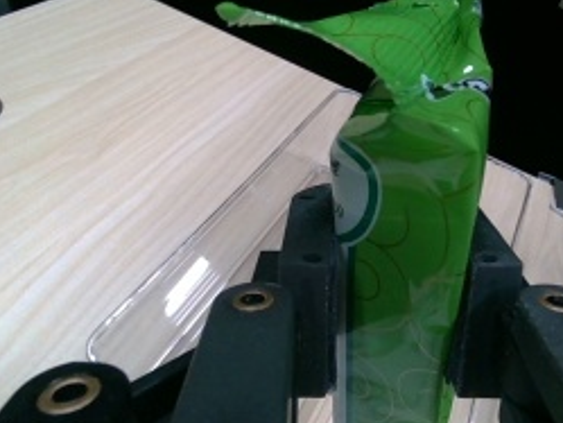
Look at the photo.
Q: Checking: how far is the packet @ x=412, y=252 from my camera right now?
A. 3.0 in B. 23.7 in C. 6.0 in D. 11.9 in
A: A. 3.0 in
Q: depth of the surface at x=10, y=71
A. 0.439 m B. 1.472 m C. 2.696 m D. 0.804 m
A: A. 0.439 m
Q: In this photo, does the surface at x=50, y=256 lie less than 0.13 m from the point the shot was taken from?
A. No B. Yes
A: A. No
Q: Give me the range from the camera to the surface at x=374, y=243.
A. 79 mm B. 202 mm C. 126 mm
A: A. 79 mm
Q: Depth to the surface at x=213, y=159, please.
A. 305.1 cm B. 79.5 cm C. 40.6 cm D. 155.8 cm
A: C. 40.6 cm
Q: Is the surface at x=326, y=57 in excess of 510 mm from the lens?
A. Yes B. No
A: A. Yes
